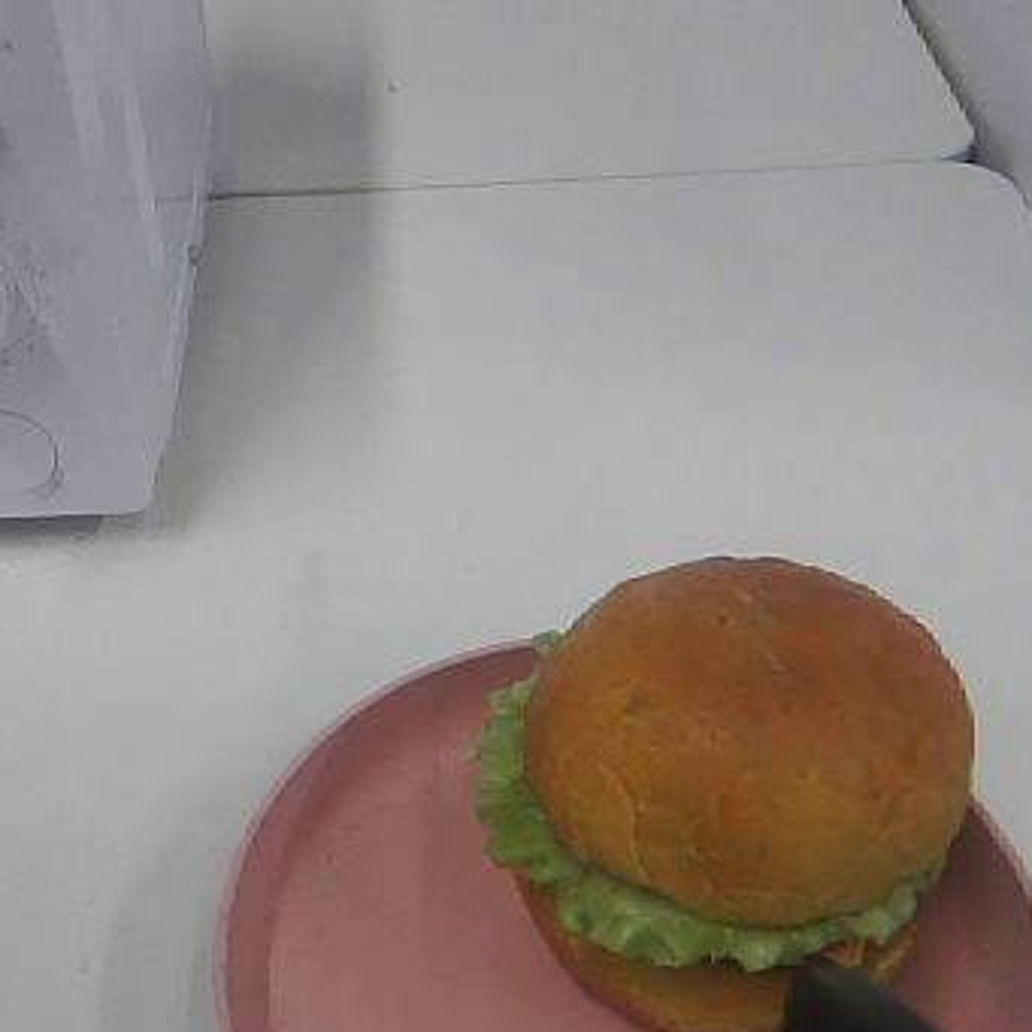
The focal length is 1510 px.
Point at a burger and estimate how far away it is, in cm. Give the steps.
Location: (721, 773)
Opposite edges: (536, 921), (945, 657)
Size in the image = √((945 − 536)² + (921 − 657)²) = 487 px
True size ≈ 11.6 cm
Depth = focal length × true size ÷ size in the image = 1510 × 11.6 ÷ 487 = 36.0 cm
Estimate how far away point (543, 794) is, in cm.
36.5
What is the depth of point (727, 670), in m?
0.341
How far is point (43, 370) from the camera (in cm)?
48.0
